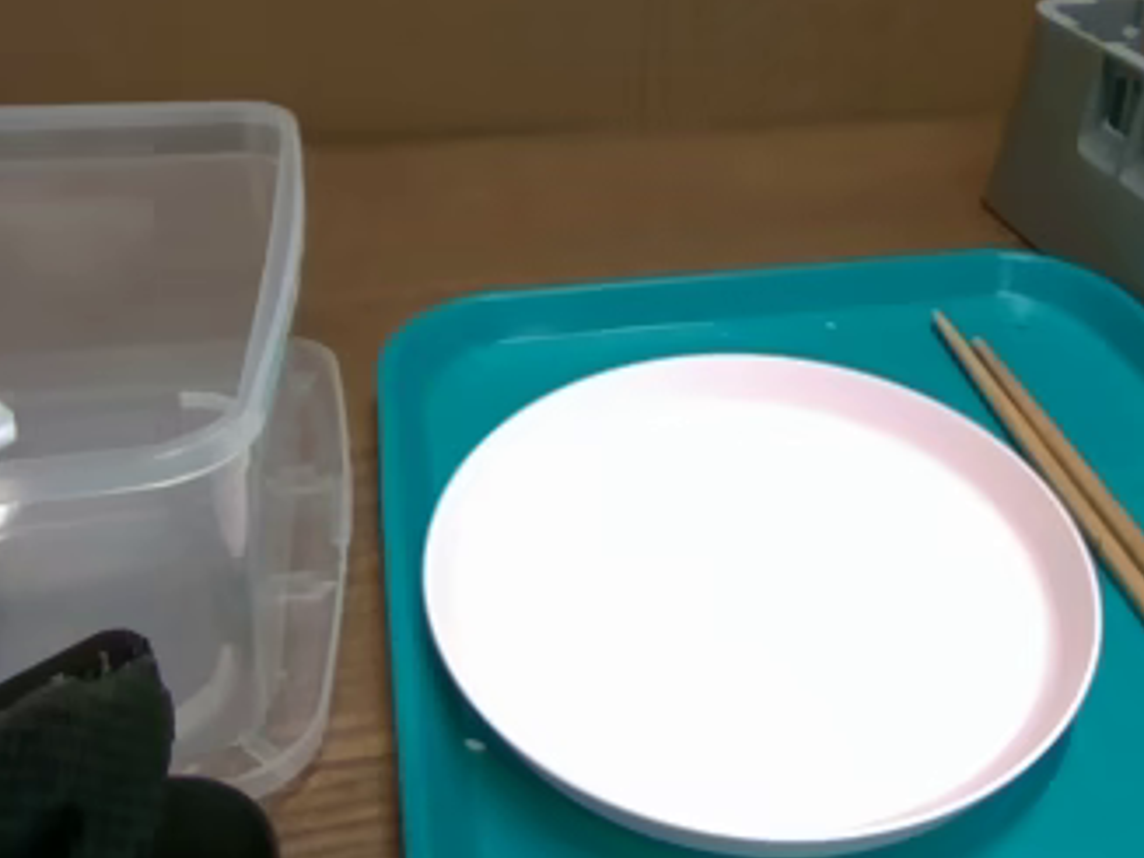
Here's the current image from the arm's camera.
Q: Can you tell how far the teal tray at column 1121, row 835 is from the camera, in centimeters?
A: 27.2
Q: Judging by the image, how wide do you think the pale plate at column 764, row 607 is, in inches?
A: 7.1
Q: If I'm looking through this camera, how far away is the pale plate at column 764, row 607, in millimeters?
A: 323
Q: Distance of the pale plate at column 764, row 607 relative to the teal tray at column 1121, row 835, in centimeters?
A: 10.7
